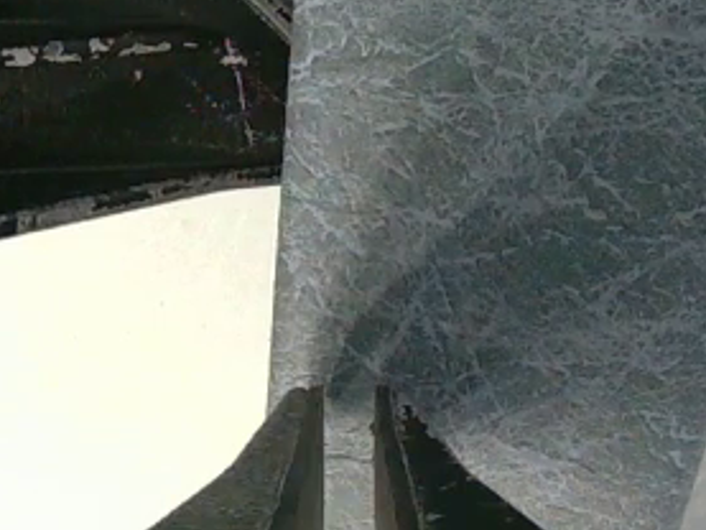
Question: If I'm looking through this camera, how far away is point (521, 194)?
Answer: About 14.0 centimeters from the camera.

Question: If I'm looking through this camera, how far away is point (564, 317)?
Answer: About 14.5 centimeters from the camera.

Question: If I'm looking through this camera, how far away is point (674, 11)?
Answer: About 12.7 centimeters from the camera.

